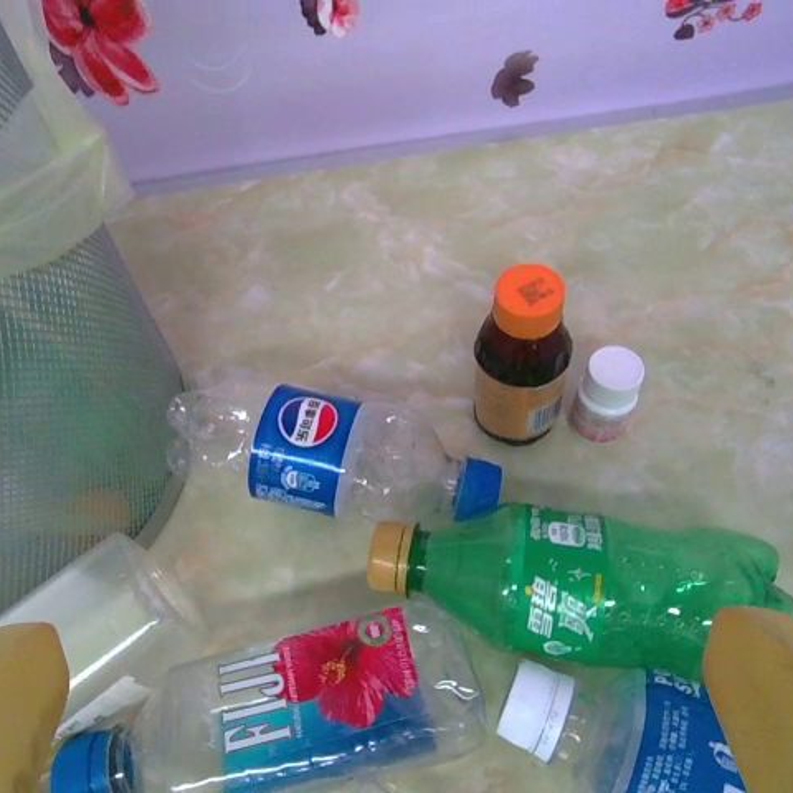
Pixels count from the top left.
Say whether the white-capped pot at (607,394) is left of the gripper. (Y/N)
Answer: N.
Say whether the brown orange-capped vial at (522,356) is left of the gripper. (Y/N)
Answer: N.
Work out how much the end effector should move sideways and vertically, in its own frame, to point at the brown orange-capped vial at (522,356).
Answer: 0.063 metres right, 0.028 metres down.
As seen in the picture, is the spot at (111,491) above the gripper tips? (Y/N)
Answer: Y.
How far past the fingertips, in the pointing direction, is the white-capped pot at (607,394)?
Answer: Around 0.200 metres.
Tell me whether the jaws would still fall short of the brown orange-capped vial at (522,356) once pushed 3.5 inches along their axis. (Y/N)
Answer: Y.
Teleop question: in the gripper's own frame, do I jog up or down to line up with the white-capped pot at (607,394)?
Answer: Down.
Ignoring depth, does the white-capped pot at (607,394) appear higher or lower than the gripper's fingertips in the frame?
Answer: Higher.
